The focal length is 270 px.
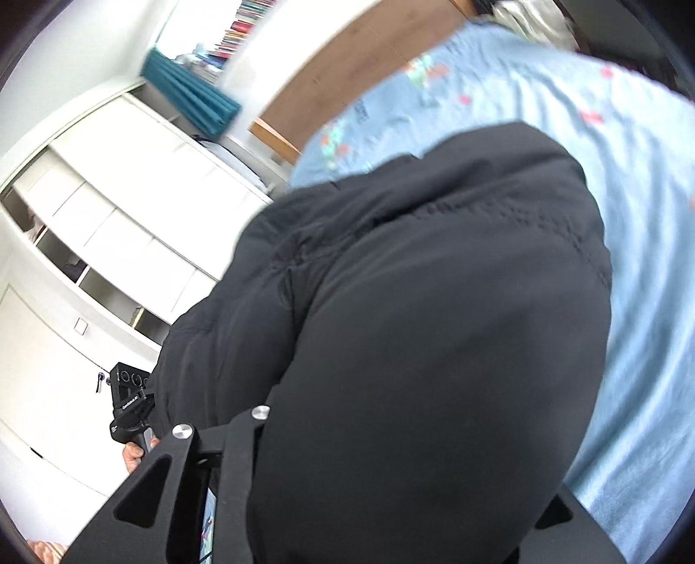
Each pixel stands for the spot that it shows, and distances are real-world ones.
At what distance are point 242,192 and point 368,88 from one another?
40.01 inches

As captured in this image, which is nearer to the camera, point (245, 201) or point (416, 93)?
point (416, 93)

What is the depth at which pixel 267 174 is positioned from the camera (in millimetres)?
1803

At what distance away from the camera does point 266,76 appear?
3.881 ft

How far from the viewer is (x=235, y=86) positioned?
4.108ft

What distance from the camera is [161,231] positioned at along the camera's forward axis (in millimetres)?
1112

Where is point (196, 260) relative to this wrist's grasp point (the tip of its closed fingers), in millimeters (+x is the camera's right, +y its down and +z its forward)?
(-767, -207, 1108)

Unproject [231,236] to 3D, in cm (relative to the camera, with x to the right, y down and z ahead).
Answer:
(-64.9, -32.9, 143.4)

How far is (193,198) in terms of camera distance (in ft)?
4.26

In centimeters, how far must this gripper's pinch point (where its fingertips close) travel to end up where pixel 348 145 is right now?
111.5

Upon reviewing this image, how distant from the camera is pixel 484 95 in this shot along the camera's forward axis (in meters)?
0.43

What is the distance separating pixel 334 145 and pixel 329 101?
17.00 inches

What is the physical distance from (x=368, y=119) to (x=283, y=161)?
3.107ft

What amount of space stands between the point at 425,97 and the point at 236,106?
128.3 cm

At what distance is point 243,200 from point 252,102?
26.92 inches

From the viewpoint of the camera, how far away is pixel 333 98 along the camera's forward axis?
1224 millimetres

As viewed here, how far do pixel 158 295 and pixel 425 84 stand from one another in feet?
4.80

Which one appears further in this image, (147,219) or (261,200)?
(261,200)

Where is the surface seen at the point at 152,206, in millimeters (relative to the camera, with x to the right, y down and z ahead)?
(-1011, -457, 1097)

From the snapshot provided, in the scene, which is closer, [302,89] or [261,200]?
[302,89]

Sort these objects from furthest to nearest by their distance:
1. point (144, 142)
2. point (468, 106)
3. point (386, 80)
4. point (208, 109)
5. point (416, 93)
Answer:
point (208, 109) > point (144, 142) > point (386, 80) > point (416, 93) > point (468, 106)

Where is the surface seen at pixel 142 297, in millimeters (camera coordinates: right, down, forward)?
(-940, 21, 990)

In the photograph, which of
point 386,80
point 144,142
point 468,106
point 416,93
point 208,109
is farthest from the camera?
point 208,109

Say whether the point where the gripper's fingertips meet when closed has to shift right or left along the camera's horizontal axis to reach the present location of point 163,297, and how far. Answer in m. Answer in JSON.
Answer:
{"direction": "left", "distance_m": 0.870}

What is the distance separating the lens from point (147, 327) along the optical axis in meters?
1.04

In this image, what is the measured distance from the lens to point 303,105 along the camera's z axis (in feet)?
4.24
